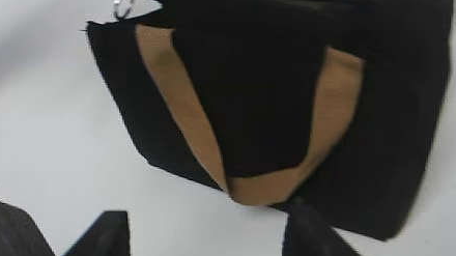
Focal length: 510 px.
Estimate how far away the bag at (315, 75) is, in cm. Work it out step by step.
Actual size ≈ 23.2 cm
Edges: (107, 23), (439, 106)
Apparent size = √((439 − 107)² + (106 − 23)²) = 342 px
Distance from the camera = focal length × actual size / apparent size = 510 × 23.2 / 342 = 34.6 cm
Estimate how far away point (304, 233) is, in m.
0.104
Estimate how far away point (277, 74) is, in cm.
34.1
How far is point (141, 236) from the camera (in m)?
0.488
